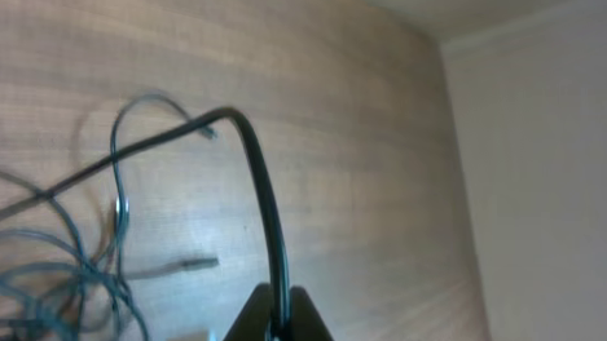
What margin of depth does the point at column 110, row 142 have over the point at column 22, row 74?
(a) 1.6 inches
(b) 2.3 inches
(a)
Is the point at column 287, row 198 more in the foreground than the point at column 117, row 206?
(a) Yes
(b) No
(b)
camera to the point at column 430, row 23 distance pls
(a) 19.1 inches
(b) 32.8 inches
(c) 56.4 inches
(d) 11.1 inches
(b)
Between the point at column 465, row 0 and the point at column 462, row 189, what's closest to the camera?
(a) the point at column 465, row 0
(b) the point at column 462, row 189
(a)
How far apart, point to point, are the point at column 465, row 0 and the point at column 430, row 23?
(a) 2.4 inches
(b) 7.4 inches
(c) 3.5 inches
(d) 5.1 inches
(c)
